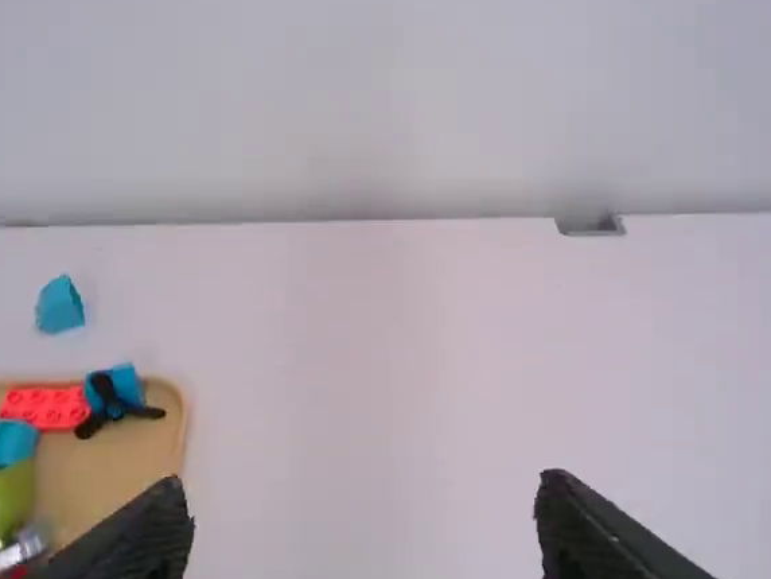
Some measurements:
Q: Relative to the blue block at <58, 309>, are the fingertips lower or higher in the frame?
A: lower
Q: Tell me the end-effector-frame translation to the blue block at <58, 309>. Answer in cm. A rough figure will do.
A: left: 24 / down: 11 / forward: 30
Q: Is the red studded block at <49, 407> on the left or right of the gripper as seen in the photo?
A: left
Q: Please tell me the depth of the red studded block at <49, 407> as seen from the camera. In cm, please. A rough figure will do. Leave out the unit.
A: 36
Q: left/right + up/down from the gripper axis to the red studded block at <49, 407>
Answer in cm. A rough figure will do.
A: left: 21 / down: 14
